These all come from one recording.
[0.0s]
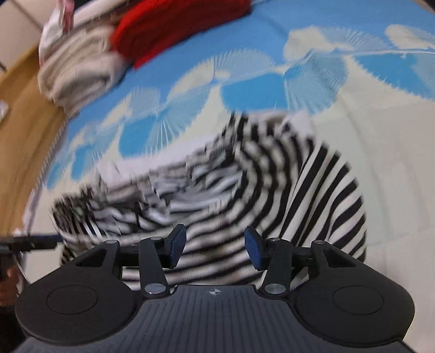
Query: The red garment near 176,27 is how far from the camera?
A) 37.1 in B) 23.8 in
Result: B)
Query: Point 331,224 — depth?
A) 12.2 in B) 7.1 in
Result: B)
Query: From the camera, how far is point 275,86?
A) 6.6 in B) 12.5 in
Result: B)
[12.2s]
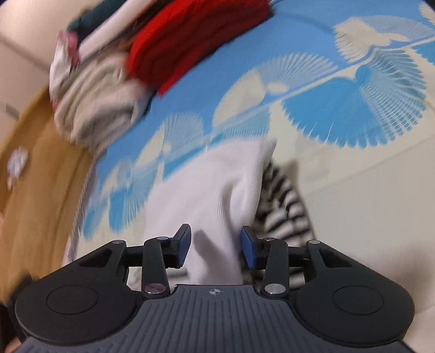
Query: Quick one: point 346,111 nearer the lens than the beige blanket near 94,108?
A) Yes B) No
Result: A)
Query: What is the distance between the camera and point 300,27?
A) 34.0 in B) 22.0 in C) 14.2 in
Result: C)
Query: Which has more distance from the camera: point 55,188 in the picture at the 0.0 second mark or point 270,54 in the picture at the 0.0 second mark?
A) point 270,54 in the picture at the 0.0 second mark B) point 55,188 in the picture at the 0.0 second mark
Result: B)
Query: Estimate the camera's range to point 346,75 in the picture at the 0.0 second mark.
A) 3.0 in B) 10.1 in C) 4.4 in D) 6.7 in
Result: B)
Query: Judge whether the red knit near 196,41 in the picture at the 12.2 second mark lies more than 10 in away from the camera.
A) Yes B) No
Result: A)
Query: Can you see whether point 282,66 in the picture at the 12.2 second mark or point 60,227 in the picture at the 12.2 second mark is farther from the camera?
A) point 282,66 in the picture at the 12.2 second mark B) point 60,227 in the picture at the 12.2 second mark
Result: B)
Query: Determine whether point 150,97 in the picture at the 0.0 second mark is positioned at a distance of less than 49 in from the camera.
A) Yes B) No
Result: A)
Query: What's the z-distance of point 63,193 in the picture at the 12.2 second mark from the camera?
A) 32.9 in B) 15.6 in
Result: A)
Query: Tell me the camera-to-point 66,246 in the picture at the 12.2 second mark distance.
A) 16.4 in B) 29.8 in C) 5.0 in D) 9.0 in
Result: B)
